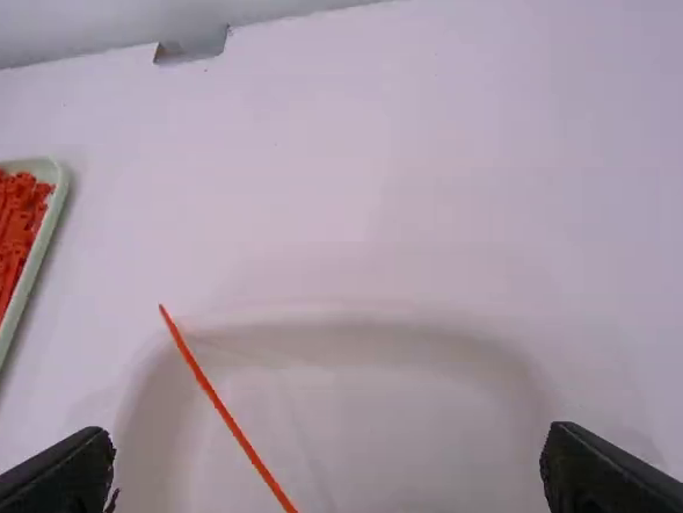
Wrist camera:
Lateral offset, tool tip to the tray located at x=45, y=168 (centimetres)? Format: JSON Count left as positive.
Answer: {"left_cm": 21.4}
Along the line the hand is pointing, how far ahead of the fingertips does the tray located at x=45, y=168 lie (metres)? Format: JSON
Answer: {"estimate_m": 0.271}
